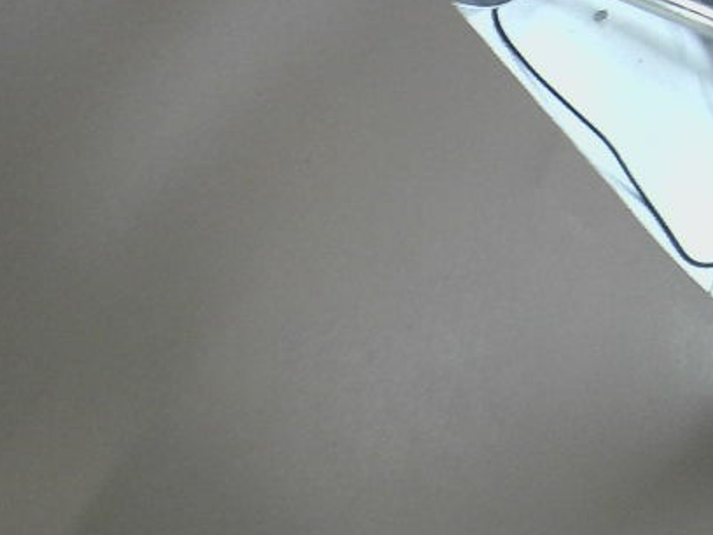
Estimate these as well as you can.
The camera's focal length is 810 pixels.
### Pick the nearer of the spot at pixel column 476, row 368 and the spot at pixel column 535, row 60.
The spot at pixel column 476, row 368 is nearer.

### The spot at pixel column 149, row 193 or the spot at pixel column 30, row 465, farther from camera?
I'd go with the spot at pixel column 149, row 193.

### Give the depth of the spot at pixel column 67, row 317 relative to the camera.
23.1 centimeters from the camera.

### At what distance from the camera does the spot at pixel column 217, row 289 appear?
Depth: 26.2 centimeters.

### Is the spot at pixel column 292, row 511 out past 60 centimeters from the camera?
no

